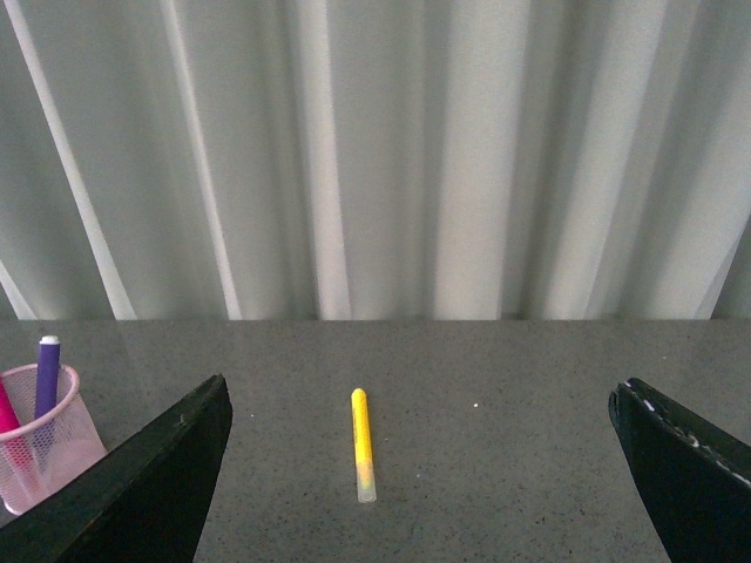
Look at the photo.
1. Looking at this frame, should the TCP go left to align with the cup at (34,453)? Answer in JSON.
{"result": true}
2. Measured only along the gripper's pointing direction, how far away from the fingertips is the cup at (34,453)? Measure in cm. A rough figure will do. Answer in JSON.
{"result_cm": 17}
